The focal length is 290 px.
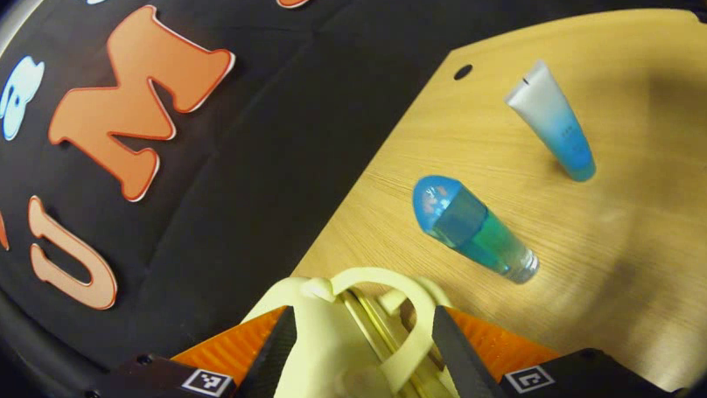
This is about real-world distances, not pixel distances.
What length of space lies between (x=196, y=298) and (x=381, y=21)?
3.142 ft

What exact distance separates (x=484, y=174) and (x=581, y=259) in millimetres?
194

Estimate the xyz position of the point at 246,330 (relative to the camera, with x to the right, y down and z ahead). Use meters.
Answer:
(-0.051, 0.070, 0.111)

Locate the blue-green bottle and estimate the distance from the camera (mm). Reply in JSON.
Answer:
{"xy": [474, 230], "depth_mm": 159}

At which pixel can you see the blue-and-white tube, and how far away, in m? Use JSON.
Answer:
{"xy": [553, 122], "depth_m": 0.171}

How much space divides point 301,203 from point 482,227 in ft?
1.790

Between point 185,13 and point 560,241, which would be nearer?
point 560,241

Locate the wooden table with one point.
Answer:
(642, 239)

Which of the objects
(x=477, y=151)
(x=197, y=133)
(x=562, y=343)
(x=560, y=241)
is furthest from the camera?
(x=197, y=133)

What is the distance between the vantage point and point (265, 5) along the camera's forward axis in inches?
18.07

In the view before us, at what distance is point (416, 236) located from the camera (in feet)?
1.273

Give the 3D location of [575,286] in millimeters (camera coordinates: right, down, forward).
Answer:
(180, 83, 165)

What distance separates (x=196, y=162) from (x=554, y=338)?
2.191ft

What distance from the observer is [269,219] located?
645 mm

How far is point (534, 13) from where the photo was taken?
429 mm

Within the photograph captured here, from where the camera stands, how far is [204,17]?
1.427 ft

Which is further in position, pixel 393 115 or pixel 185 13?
pixel 393 115

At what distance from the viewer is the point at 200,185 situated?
0.555 m

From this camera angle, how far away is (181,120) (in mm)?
496

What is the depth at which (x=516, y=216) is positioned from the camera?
10.29 inches
